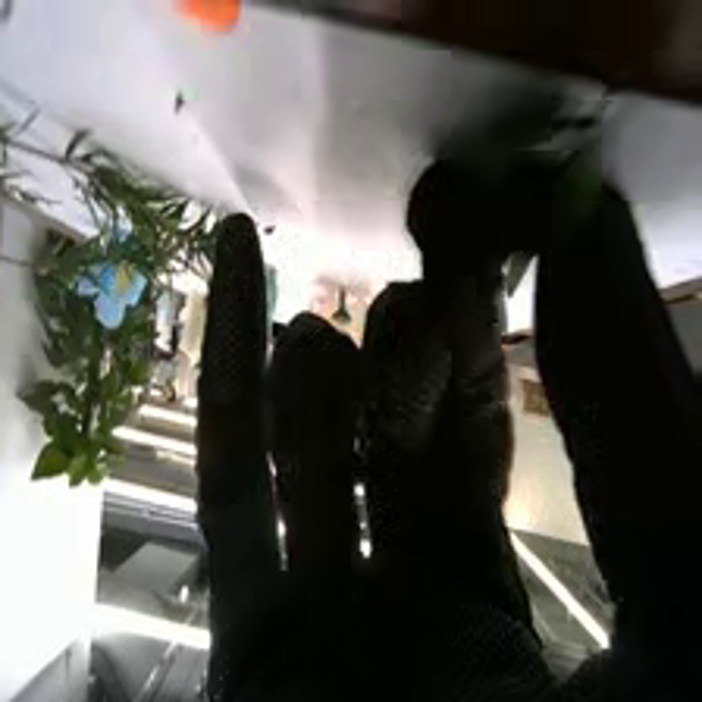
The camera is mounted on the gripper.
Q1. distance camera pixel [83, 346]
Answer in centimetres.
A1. 285 cm

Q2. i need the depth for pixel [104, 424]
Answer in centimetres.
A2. 296 cm

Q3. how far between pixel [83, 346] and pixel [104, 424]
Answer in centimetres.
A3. 40 cm

